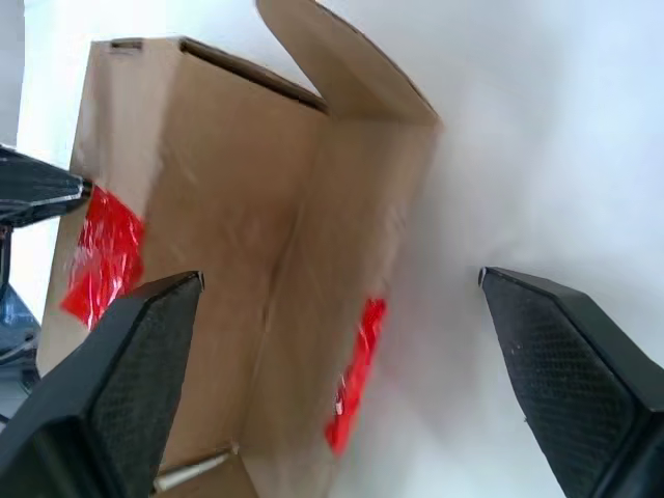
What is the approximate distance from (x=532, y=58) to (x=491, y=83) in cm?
1.0

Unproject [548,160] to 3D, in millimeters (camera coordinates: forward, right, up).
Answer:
(94, 52, 20)

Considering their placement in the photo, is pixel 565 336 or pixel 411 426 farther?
pixel 411 426

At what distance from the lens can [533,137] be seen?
0.10 m

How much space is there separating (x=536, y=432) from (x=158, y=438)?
7.1cm

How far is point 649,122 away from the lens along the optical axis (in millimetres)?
82

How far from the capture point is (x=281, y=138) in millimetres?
121

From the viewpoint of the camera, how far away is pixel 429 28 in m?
0.11

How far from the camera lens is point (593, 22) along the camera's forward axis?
89 millimetres

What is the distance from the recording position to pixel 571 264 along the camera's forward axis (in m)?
0.09

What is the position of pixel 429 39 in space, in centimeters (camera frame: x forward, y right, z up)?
(11.1, 2.8, 5.7)

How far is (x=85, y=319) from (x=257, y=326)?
54 millimetres

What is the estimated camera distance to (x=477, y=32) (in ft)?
0.34

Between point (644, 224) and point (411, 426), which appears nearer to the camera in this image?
point (644, 224)

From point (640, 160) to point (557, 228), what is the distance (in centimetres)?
2.1

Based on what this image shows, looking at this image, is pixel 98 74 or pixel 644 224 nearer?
pixel 644 224

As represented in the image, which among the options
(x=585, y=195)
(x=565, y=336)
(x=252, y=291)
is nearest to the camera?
(x=565, y=336)

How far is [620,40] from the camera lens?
86 millimetres

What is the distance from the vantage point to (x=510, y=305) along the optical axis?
0.284 ft

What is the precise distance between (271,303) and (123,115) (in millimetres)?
75

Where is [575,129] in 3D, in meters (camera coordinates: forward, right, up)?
(0.091, 0.056, 0.026)

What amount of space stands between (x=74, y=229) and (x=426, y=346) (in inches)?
5.20

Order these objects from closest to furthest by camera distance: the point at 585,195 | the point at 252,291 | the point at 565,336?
the point at 565,336
the point at 585,195
the point at 252,291
